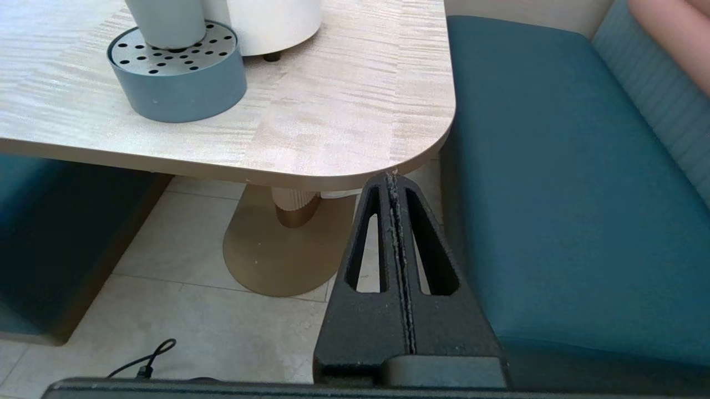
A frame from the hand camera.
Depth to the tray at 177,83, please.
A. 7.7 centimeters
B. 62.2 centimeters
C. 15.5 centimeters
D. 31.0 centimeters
D
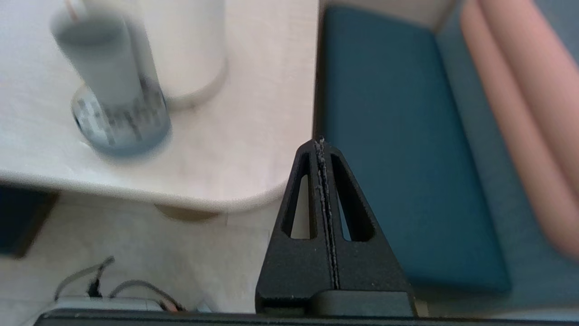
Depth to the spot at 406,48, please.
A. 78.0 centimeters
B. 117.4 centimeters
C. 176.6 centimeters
B
